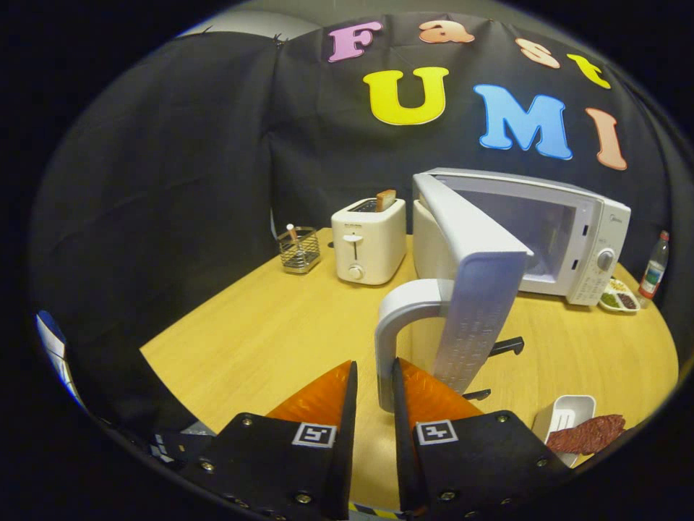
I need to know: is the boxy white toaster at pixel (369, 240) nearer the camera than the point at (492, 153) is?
yes
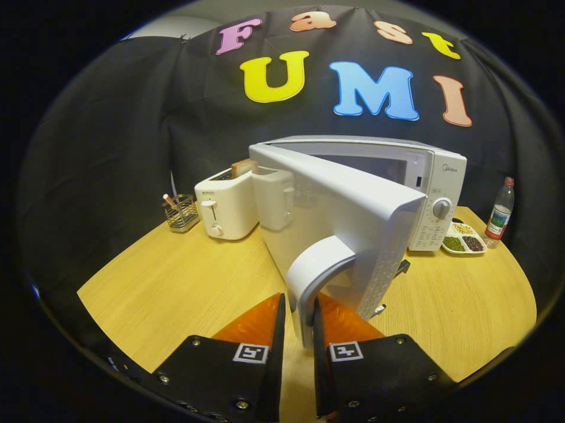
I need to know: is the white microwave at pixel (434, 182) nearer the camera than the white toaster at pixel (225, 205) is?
yes
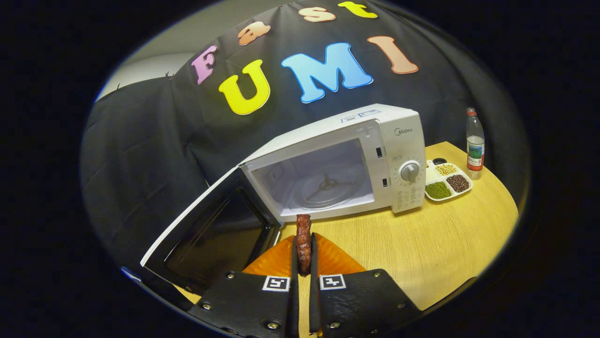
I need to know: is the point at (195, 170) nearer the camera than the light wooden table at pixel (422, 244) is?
no
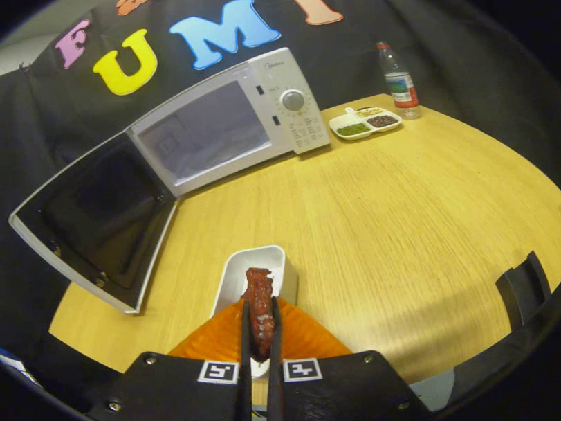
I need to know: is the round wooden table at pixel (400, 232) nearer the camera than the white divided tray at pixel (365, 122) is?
yes
